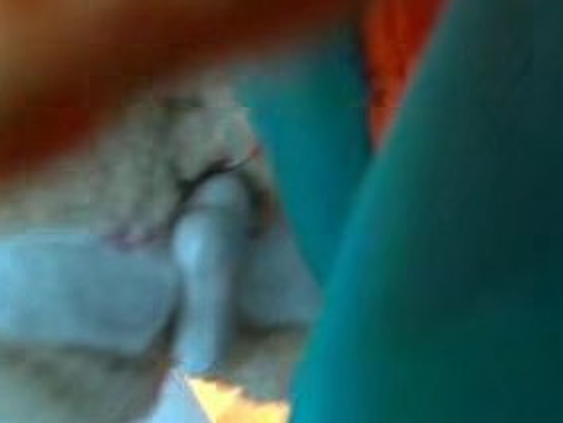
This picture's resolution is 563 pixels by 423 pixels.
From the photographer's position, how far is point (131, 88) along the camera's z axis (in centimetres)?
5.4

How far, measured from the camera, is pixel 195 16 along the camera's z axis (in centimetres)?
5.1

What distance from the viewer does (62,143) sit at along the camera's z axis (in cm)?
5.5

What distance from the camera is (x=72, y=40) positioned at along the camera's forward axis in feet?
0.17

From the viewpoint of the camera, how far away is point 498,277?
6.6 centimetres

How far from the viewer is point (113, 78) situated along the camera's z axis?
5.1 centimetres

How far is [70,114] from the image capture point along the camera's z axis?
0.05m

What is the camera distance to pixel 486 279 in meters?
0.07

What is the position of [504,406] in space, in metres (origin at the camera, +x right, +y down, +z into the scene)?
(0.016, 0.014, 0.055)

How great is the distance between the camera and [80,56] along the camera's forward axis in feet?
0.17
